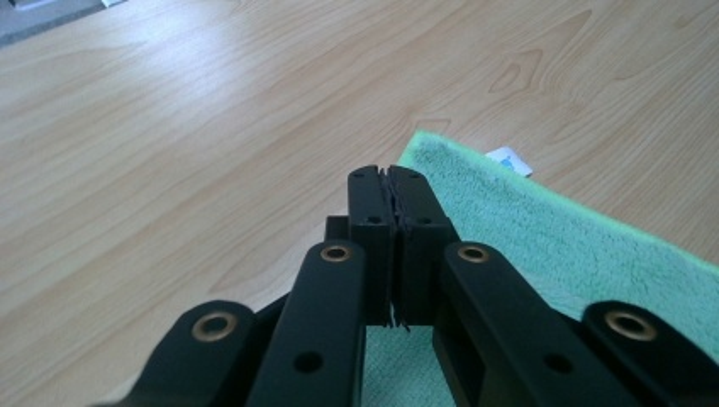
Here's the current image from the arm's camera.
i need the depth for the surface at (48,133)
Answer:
I'd estimate 7.7 in.
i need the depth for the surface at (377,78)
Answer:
I'd estimate 8.9 in.
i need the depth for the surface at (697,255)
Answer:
I'd estimate 7.1 in.
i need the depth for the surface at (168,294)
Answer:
I'd estimate 6.2 in.
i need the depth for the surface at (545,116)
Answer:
I'd estimate 8.7 in.
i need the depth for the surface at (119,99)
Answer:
I'd estimate 8.2 in.
